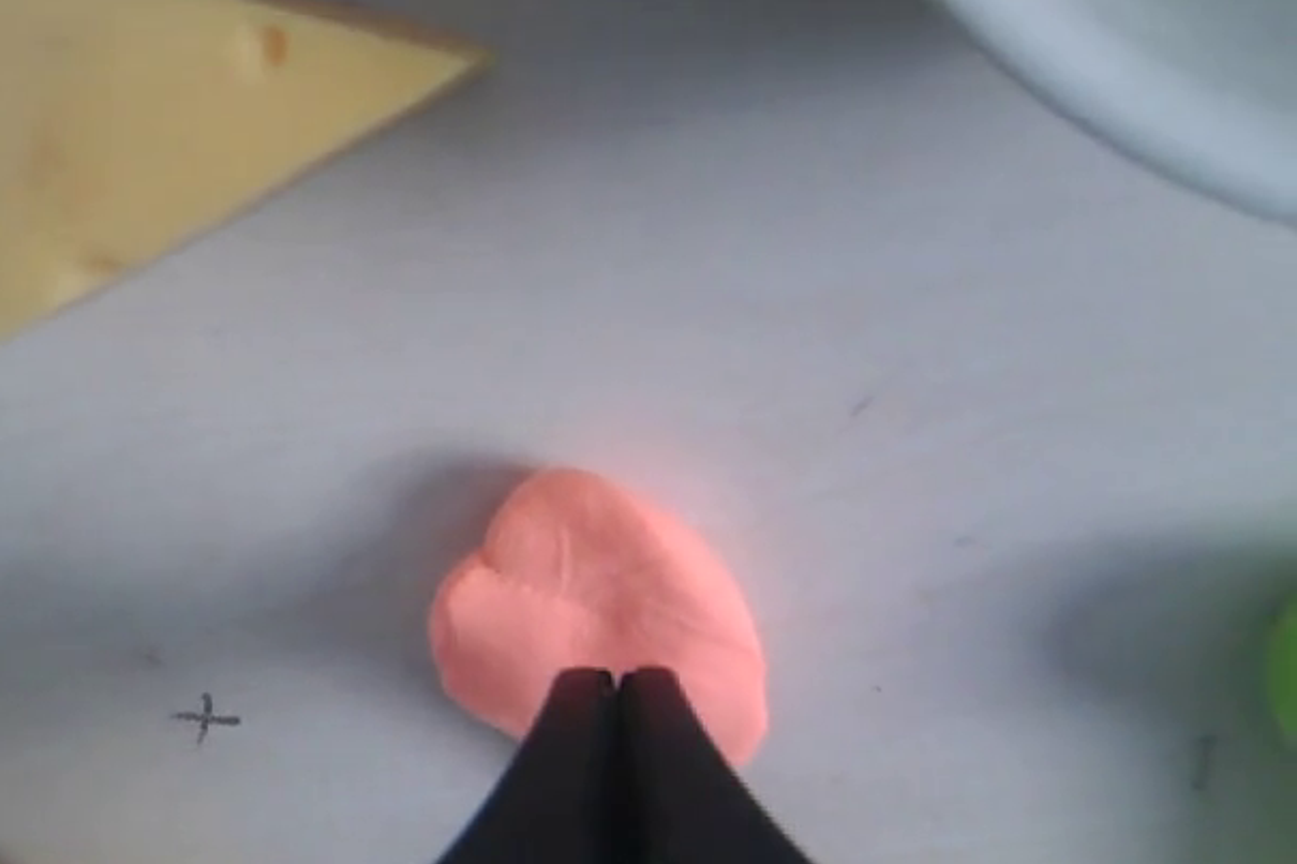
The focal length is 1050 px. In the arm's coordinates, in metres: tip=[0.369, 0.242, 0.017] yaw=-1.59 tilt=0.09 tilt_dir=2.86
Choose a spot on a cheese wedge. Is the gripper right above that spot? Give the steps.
Cheese wedge: pixel (108, 118)
Spot straight below the gripper: (621, 648)
Gap right in the image ≈ -0.050 m
Gap up in the image ≈ 0.067 m
Image right, in the arm's axes = (cos(yaw), sin(yaw)) = (cos(-1.59), sin(-1.59)) = (-0.019, -1.000)
Image up, in the arm's axes = (-sin(yaw), cos(yaw)) = (1.000, -0.019)
Move = gap right × image right + gap up × image up = -0.050 × (-0.019, -1.000) + 0.067 × (1.000, -0.019) = (0.068, 0.049) m
Goal = tip + move = (0.369, 0.242) + (0.068, 0.049) = (0.437, 0.291) m
Distance to move = √(0.068² + 0.049²) = 0.084 m
Lined up (within 0.02 m)? 0.084 ≥ 0.02, so no
